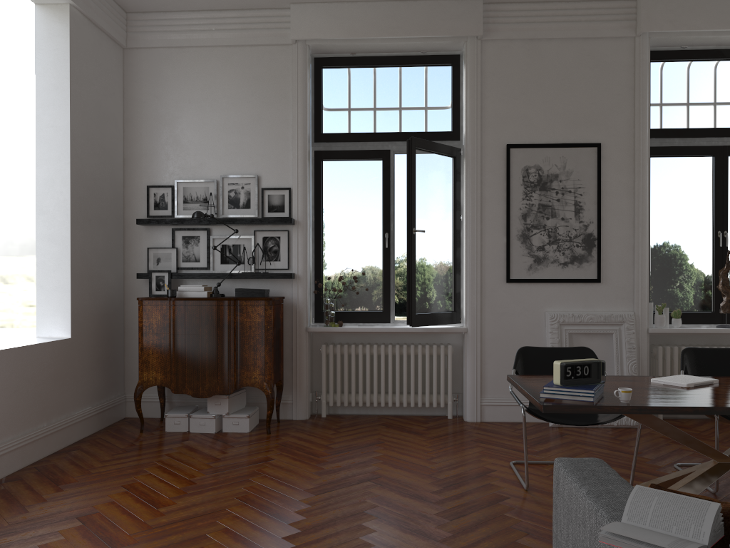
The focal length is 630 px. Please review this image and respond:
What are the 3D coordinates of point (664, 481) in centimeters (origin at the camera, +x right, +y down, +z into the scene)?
(168, 109, 354)

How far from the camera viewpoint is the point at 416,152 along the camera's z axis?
231 inches

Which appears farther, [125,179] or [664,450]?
[125,179]

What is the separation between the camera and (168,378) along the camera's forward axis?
18.4 feet

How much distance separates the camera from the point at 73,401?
530 centimetres

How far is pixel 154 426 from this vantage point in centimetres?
589

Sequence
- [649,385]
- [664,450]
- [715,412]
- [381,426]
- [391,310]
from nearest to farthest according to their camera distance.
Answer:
[715,412] → [649,385] → [664,450] → [381,426] → [391,310]

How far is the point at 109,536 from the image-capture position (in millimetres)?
3340

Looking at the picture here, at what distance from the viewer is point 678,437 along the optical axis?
132 inches

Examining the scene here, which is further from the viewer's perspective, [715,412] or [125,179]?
[125,179]

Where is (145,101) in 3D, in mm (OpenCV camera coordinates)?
(-2165, -1837, 6244)

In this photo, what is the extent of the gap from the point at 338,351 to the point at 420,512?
275cm

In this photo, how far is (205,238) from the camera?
6.19 metres

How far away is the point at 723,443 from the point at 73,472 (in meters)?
5.11

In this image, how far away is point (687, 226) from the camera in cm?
624

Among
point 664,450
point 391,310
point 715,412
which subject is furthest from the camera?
point 391,310

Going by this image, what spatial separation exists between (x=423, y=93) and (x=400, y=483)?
3926 mm

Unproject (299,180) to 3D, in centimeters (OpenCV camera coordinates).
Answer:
(-64, -104, 614)

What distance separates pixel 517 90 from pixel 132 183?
3865 mm

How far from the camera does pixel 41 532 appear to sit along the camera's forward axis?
339cm

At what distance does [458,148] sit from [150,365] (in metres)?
3.58

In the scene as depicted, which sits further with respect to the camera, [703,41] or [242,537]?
[703,41]

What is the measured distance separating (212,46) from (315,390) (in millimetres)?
3590
